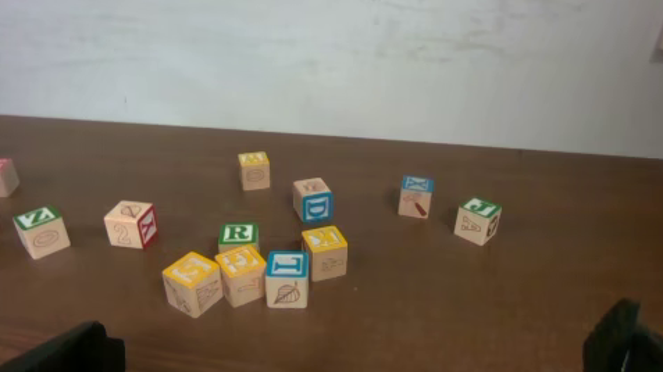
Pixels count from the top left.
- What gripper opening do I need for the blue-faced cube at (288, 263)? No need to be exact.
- 30 mm, roughly.
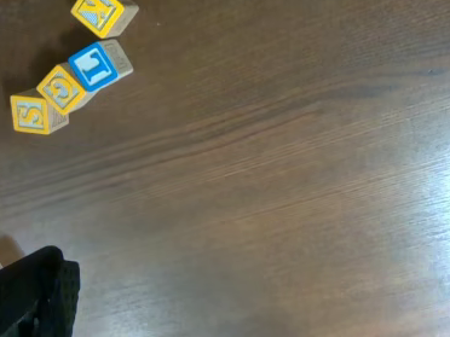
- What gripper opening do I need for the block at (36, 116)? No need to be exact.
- 36 mm, roughly.
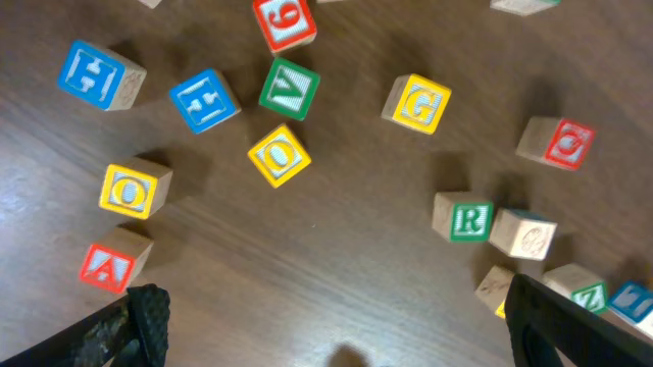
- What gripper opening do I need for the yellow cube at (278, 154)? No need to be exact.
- 30 mm, roughly.
